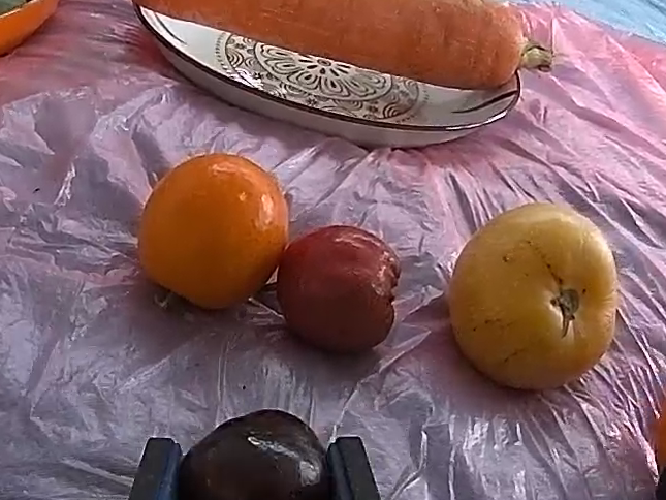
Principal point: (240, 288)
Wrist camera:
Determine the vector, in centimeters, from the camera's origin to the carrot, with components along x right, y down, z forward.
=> (3.1, -12.0, 24.9)
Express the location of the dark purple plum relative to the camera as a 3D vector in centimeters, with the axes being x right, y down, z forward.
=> (0.2, 3.2, 10.6)
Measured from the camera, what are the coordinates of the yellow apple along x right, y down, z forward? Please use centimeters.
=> (7.4, 0.0, 15.2)
